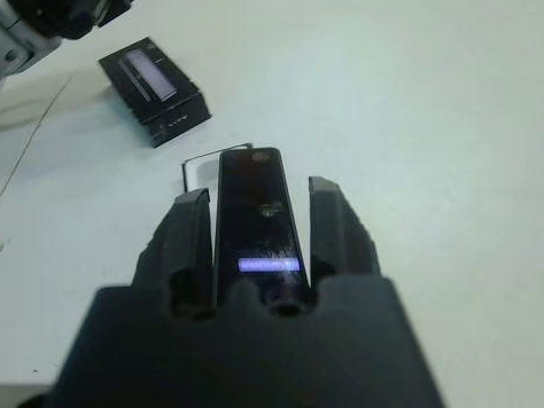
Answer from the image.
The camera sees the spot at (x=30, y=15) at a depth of 212 mm.
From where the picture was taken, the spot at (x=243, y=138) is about 256 mm away.
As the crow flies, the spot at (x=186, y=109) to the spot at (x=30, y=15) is 114 mm.
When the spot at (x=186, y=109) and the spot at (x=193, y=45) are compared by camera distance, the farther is the spot at (x=193, y=45).
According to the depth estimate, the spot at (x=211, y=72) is 307 mm from the camera.
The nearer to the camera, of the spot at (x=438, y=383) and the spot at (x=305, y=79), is the spot at (x=438, y=383).
